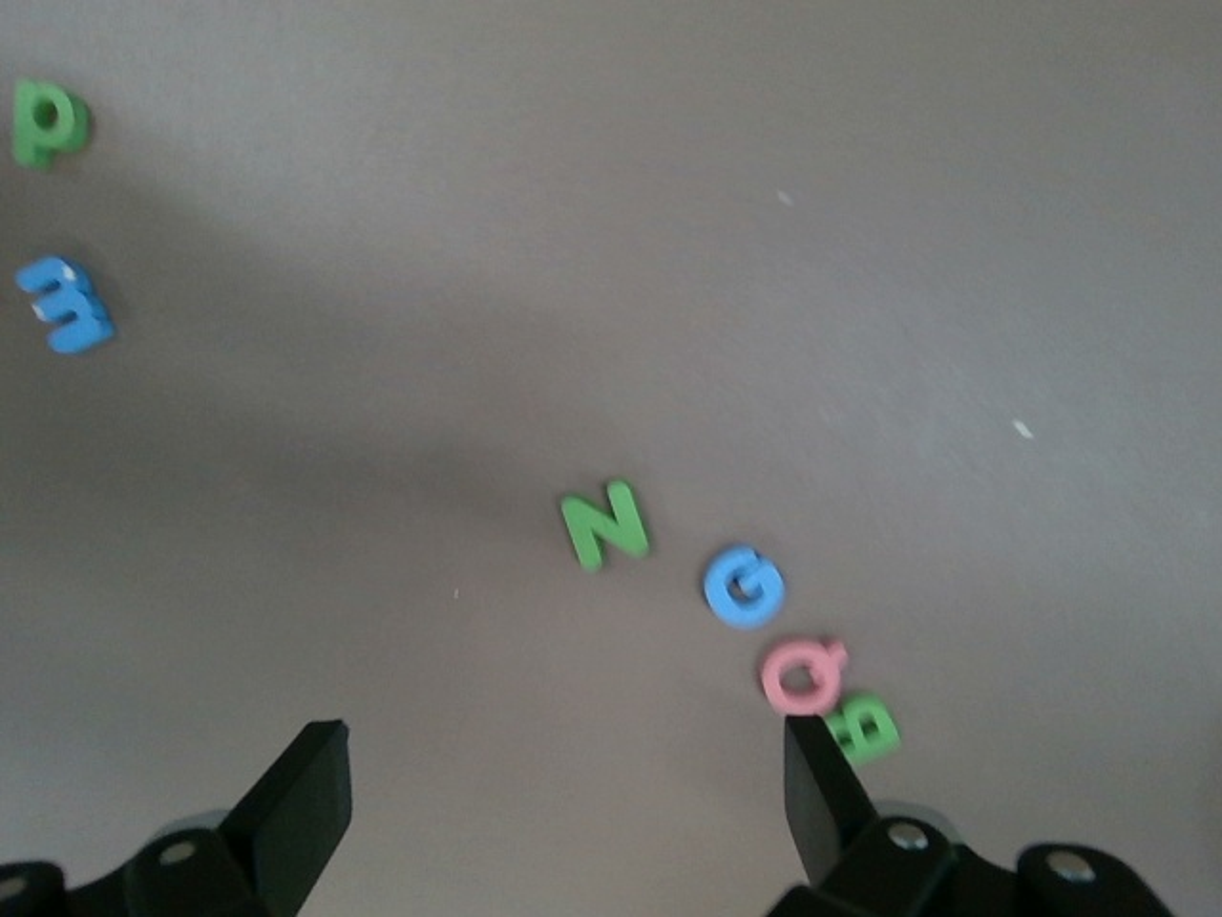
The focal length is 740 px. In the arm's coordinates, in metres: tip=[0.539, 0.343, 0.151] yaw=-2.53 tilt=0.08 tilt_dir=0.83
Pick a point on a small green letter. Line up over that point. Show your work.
Small green letter: at (48, 115)
Spot straight below the gripper: (614, 553)
Error right in the image ≈ -0.230 m
Error up in the image ≈ 0.183 m
Image right, in the arm's axes = (cos(yaw), sin(yaw)) = (cos(-2.53), sin(-2.53)) = (-0.819, -0.574)
Image up, in the arm's axes = (-sin(yaw), cos(yaw)) = (0.574, -0.819)
Move = error right * image right + error up * image up = -0.230 * (-0.819, -0.574) + 0.183 * (0.574, -0.819) = (0.293, -0.018) m
Target = tip + move = (0.539, 0.343) + (0.293, -0.018) = (0.832, 0.325) m
Length of the move = sqrt(0.293^2 + (-0.018)^2) = 0.294 m
Already lined up (within 0.02 m)? 0.294 >= 0.02, so no
